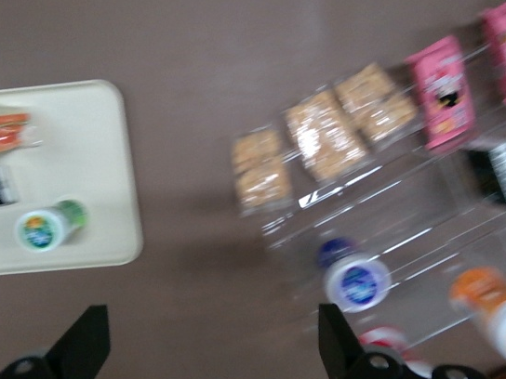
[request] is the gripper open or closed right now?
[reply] open, jaws spread apart
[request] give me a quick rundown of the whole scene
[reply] A blurry view down onto a brown surface, with a cream tray on the left and a clear plastic rack on the right. The rack holds clear-wrapped tan snacks, pink packets and some small containers, while the tray has a white and green container and an orange item in clear wrap. Two black gripper fingers show along the bottom edge.
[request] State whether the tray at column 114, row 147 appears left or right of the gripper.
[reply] left
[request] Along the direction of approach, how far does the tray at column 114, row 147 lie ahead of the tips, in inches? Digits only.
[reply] 14.4
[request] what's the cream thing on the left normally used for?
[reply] It's a tray, normally used for holding or carrying items.
